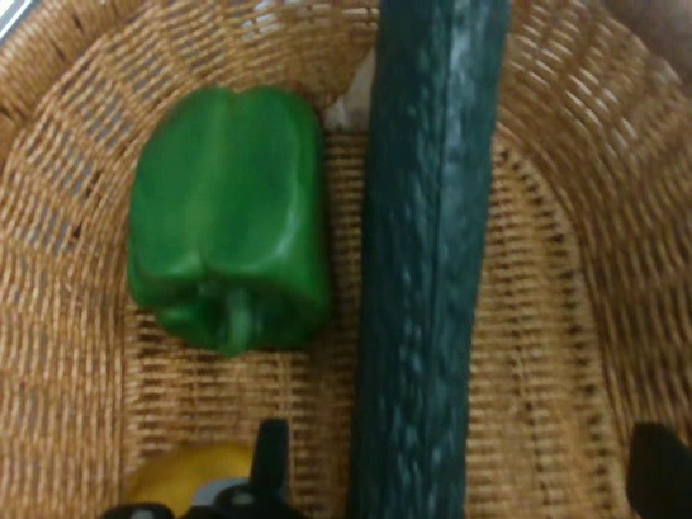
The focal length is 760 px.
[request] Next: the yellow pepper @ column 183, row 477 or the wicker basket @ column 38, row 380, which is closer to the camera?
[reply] The yellow pepper is closest.
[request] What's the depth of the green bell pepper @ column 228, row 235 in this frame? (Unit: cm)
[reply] 23 cm, roughly.
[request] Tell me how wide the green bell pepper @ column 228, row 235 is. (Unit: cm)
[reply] I'd estimate 6 cm.
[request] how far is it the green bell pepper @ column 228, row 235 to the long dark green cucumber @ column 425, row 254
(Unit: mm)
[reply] That's roughly 60 mm.
